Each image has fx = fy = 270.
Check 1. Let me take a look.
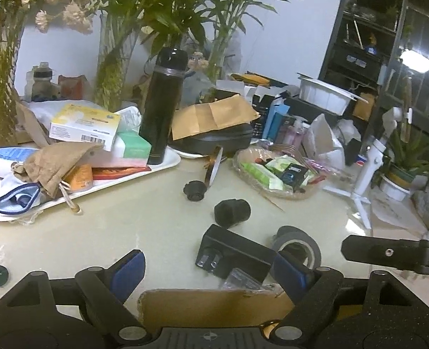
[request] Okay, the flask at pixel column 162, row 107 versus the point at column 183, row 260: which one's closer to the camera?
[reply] The point at column 183, row 260
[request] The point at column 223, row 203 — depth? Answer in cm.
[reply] 41cm
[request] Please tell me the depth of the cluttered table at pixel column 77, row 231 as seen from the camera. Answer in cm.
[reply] 31cm
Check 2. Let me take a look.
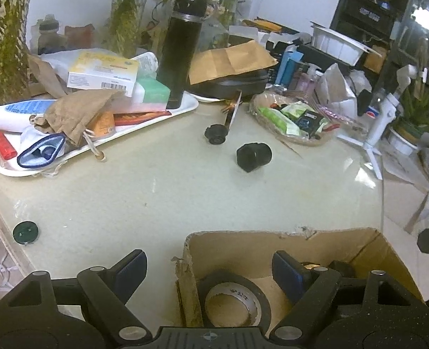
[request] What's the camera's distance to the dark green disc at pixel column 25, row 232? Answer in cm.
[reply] 22cm
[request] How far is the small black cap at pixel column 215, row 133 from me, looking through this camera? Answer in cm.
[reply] 45cm
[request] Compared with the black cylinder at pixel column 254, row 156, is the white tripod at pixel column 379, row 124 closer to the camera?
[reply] No
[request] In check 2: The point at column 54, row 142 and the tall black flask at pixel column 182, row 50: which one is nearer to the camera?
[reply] The point at column 54, row 142
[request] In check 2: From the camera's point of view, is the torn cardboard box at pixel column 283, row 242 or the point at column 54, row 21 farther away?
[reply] The point at column 54, row 21
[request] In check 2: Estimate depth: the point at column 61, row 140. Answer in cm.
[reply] 28cm
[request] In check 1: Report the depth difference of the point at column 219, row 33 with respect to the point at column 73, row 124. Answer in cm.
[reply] 41cm
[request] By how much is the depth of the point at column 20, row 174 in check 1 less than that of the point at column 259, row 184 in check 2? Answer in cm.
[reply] 13cm
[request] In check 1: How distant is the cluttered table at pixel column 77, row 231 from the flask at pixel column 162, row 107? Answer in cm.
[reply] 29cm
